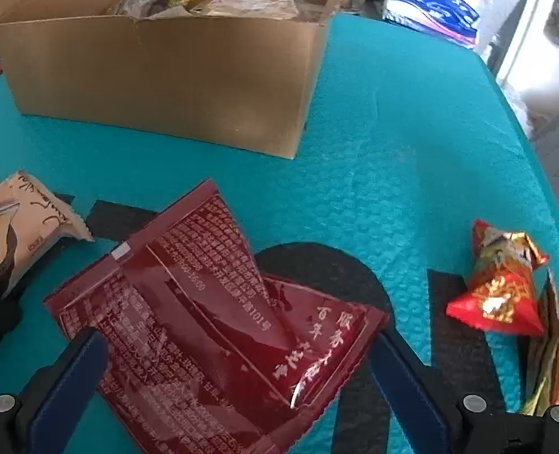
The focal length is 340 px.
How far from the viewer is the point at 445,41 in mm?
378

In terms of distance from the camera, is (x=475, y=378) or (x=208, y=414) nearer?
(x=208, y=414)

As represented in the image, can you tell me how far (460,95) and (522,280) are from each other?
0.239 meters

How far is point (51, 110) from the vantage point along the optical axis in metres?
0.206

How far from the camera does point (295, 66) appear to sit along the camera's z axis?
6.20 inches

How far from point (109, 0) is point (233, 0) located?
0.166 m

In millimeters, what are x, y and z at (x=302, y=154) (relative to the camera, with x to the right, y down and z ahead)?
(15, -45, 211)

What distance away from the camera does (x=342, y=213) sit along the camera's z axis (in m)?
0.187

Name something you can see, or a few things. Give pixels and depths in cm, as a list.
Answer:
- red packets [213,348]: 11.7 cm
- box [162,74]: 16.8 cm

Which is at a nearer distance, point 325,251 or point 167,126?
point 325,251

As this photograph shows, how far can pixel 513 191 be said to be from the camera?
22.3 centimetres

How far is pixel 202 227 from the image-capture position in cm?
14.9

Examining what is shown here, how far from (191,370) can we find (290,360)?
0.036 metres

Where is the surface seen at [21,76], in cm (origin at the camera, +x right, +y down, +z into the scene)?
(-18.2, -11.2, 17.9)

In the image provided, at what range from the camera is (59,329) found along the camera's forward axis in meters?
0.127

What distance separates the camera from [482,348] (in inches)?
5.79

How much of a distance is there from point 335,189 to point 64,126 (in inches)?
7.67

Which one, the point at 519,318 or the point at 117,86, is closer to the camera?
the point at 519,318
